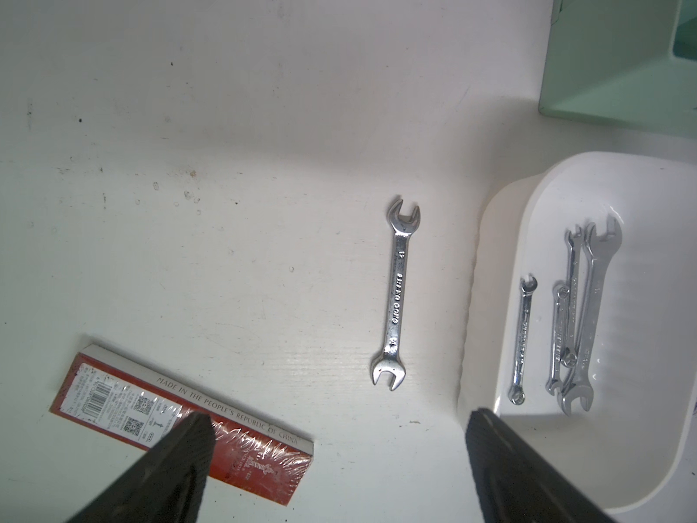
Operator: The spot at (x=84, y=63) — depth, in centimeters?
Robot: About 19.4cm
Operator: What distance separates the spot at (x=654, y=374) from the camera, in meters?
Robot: About 0.247m
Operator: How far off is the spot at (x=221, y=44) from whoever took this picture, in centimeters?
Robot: About 20.4cm
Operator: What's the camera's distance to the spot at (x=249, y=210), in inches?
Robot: About 8.8in
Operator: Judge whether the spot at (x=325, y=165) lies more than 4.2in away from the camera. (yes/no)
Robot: Yes
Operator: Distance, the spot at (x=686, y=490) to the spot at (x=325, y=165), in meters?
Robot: About 0.505m
